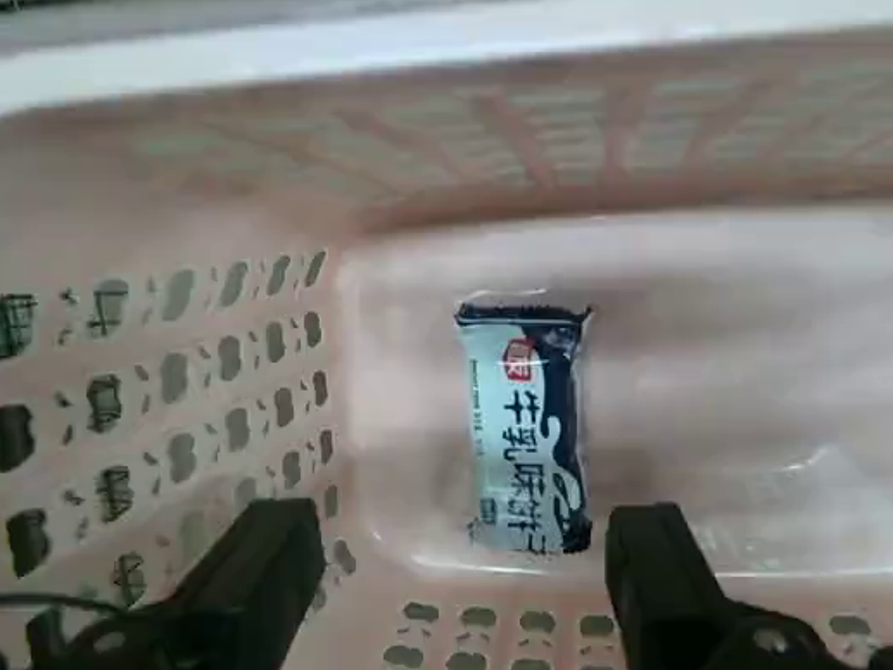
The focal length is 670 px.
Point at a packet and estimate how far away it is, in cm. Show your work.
Position in the image: (525, 427)
Edges: (521, 549), (523, 304)
Span in pixels = sqrt((523 - 521)^2 + (549 - 304)^2) = 245 px
Physical span: about 8.9 cm
Distance = focal length * physical span / span in pixels = 670 * 8.9 / 245 = 24.3 cm
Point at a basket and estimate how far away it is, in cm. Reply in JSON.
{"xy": [854, 406], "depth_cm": 24.1}
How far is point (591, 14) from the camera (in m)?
0.082
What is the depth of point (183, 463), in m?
0.178
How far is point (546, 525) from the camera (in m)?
0.240
